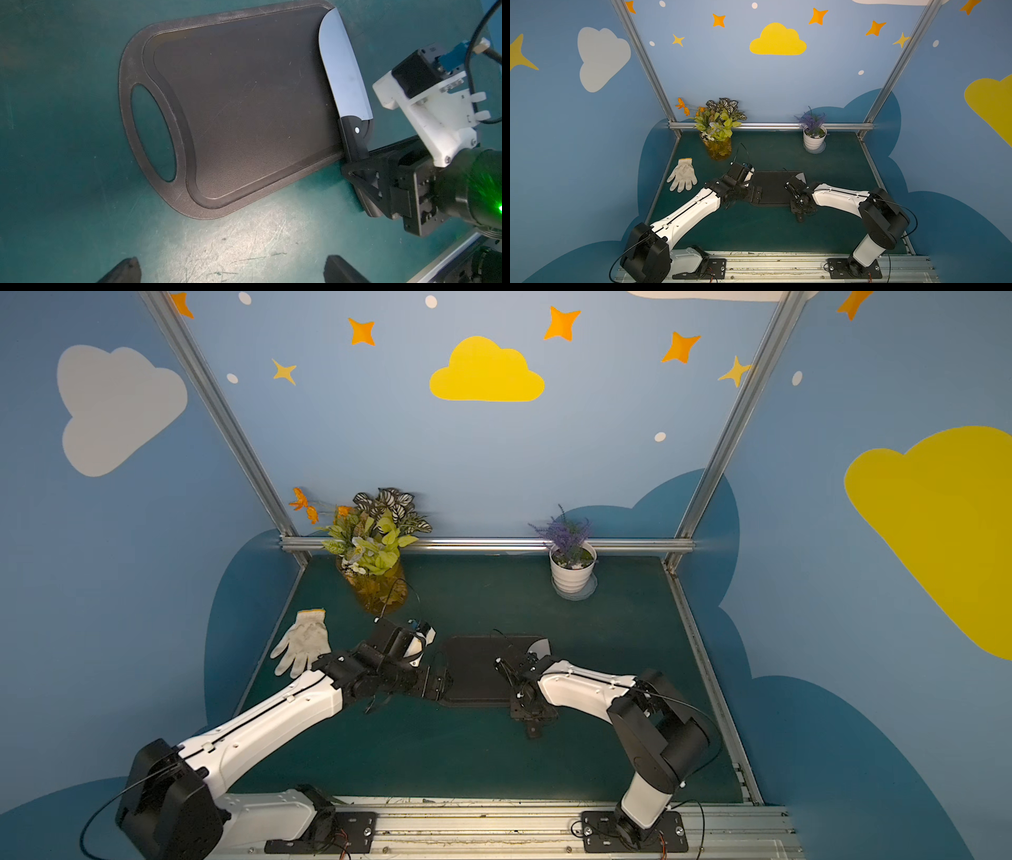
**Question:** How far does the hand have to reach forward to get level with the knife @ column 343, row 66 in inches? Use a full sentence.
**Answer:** Only counting the approach direction, the knife @ column 343, row 66 is forward of the fingertip plane by 8.4 inches.

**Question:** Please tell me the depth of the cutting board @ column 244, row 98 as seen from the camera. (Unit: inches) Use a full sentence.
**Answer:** The z-distance from the camera to the cutting board @ column 244, row 98 is 8.7 inches.

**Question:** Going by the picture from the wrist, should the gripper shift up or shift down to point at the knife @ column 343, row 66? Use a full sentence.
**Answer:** To line up on the knife @ column 343, row 66, the camera view shows the gripper should go up.

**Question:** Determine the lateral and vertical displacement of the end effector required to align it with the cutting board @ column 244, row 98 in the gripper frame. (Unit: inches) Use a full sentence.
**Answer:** The horizontal and vertical correction to target the cutting board @ column 244, row 98 is 0.5 inches to the right and 1.3 inches up.

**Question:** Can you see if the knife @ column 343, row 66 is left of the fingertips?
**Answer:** no

